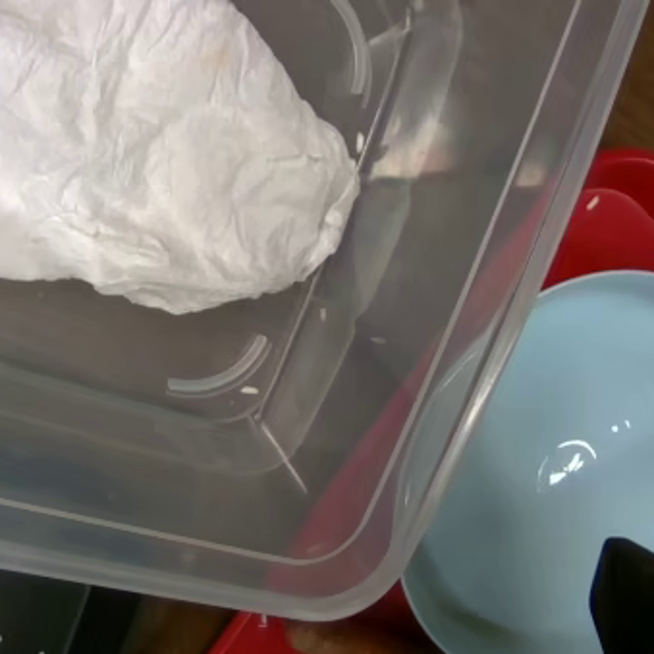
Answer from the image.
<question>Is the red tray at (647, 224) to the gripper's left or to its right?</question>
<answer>right</answer>
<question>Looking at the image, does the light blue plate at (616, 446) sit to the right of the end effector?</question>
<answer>yes</answer>
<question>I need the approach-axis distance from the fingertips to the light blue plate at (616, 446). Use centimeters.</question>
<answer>16.5 centimeters</answer>
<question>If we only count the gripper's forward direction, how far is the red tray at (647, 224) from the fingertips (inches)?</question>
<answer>7.7 inches</answer>
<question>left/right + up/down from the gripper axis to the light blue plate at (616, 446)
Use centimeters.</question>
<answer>right: 14.6 centimeters, down: 9.2 centimeters</answer>
